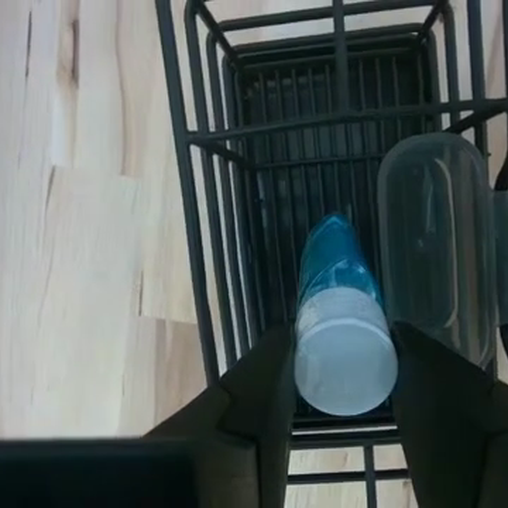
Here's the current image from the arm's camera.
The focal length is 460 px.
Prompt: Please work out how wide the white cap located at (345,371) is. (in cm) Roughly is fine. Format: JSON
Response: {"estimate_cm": 2}

